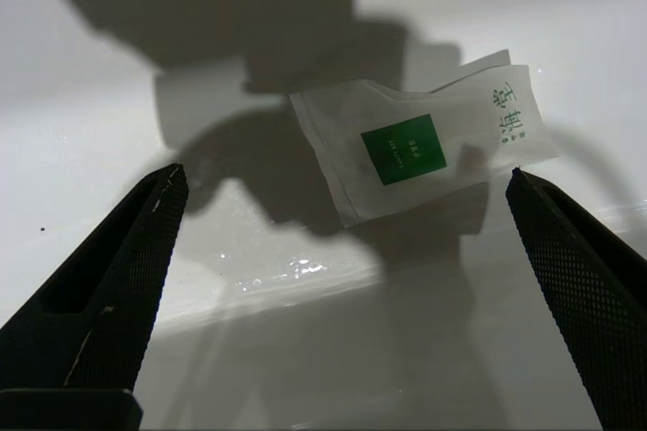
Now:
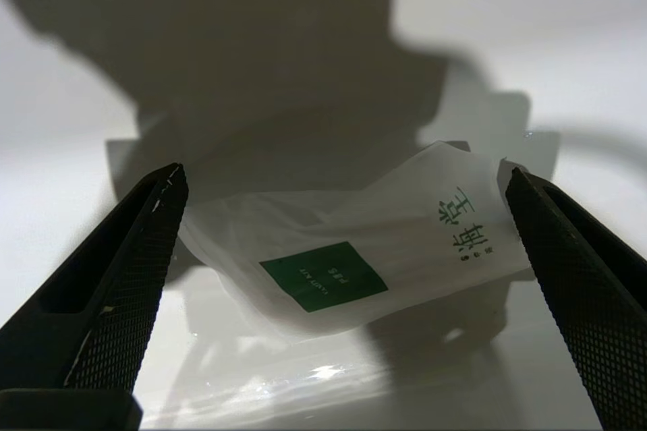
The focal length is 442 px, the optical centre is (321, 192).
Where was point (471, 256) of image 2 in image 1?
[509, 139]
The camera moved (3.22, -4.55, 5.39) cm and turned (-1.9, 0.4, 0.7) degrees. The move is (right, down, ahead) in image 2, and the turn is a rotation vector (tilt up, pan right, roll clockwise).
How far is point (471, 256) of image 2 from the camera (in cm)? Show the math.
In image 1: (509, 139)
Lens distortion: small
With the camera's turn undone = (509, 139) rotated by (1.9, -0.4, -0.7) degrees = (505, 122)
Shift in y = 122 − 256 = -134 px
Pixels from centre = 122 − 192 = -70 px
Depth = (focal length × move down − pixels from centre × move ahead) ÷ shift = (442 × (-4.55) − (-70) × 5.39) ÷ (-134) = (-2011.1 − (-377.3)) ÷ (-134) = -1633.8 ÷ (-134) = 12.2 cm
